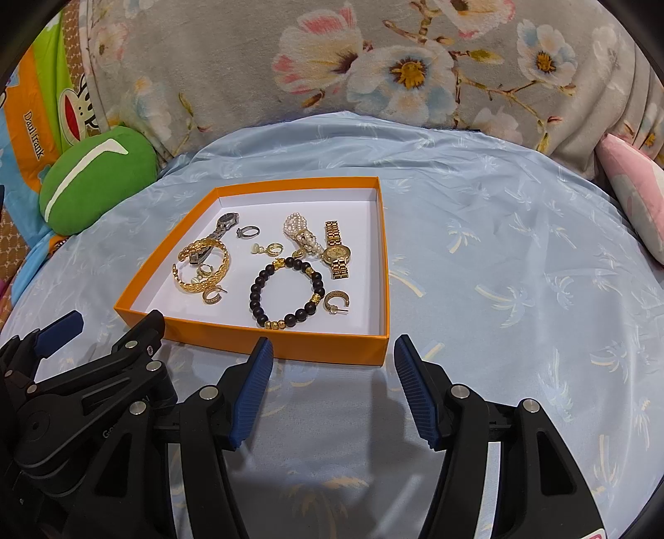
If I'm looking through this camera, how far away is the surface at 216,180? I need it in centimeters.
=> 41.0 centimeters
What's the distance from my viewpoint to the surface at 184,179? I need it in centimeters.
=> 41.7 centimeters
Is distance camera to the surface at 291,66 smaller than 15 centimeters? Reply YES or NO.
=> NO
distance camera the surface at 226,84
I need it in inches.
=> 15.2 inches
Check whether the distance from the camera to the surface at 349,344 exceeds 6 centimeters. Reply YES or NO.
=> YES
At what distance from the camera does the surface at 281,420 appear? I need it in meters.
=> 0.120 meters
